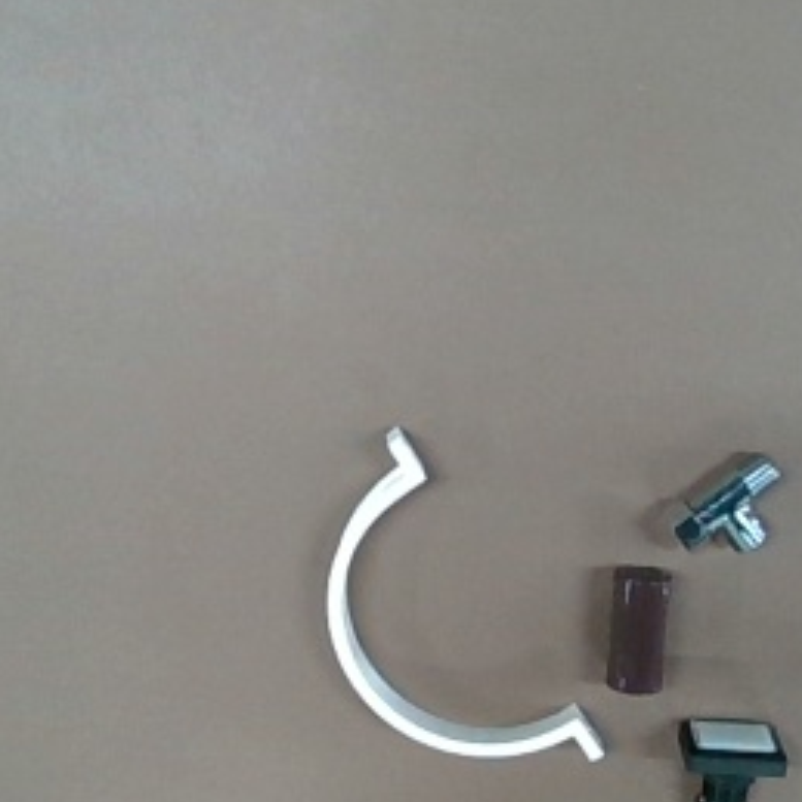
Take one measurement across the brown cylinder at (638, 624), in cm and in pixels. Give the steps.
True size: about 6.3 cm
Edges: (633, 693), (643, 569)
Size in pixels = sqrt((643 - 633)^2 + (693 - 569)^2) = 124 px
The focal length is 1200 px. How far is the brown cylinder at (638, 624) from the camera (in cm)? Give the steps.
Distance = focal length * true size / size in pixels = 1200 * 6.3 / 124 = 61.0 cm
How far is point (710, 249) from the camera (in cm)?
58.7
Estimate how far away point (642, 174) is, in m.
0.581
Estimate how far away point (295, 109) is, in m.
0.584
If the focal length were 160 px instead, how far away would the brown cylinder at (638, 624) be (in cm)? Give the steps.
Distance = focal length * true size / size in pixels = 160 * 6.3 / 124 = 8.1 cm
